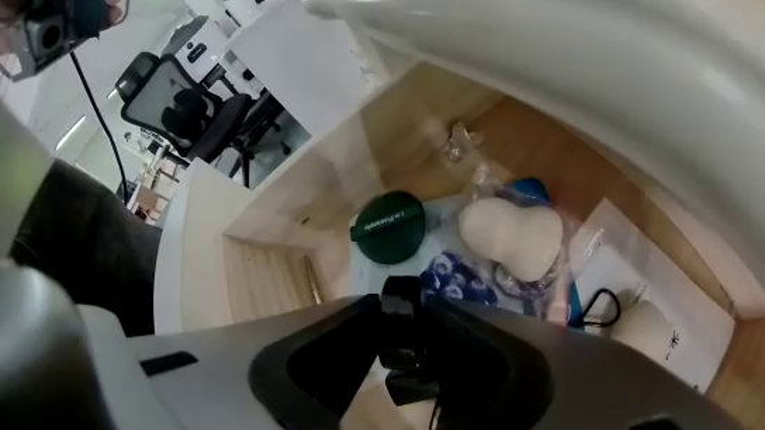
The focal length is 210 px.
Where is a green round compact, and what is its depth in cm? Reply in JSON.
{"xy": [391, 226], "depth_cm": 14.0}
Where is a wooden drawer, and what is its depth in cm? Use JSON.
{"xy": [281, 211], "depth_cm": 13.5}
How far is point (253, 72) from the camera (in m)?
0.44
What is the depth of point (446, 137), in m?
0.17
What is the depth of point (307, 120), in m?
0.62
